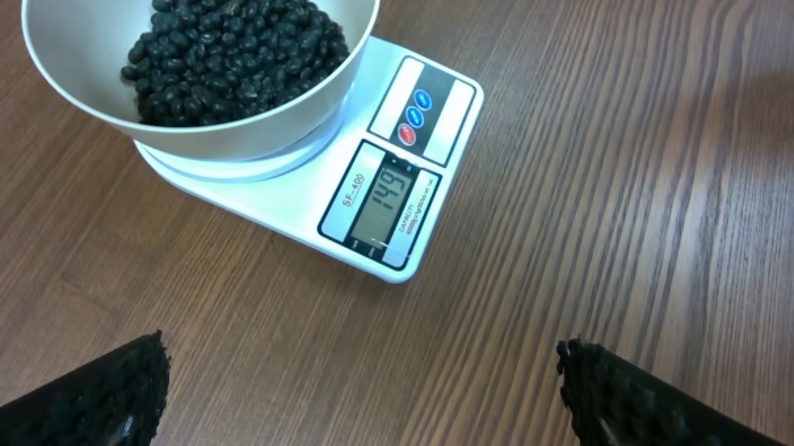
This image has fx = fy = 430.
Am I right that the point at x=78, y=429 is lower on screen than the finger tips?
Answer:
Yes.
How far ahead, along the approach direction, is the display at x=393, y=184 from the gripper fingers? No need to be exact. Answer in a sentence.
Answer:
The axial distance from the jaws to the display at x=393, y=184 is 17 centimeters.
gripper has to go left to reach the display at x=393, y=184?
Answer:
No.
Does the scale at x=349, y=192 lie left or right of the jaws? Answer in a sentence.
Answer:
To grasp the scale, the jaws have to slide left.
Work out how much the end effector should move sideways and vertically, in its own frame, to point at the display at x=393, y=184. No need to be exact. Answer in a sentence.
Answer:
The alignment correction needed for the display at x=393, y=184 in the gripper frame is 1 centimeter to the right and 3 centimeters down.
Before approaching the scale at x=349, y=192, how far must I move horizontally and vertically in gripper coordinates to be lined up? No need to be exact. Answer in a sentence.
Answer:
To line the gripper up with the scale at x=349, y=192 in its own frame, it should move 2 centimeters left and 3 centimeters down.
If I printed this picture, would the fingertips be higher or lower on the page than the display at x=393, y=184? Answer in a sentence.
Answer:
The fingertips are lower in the picture.
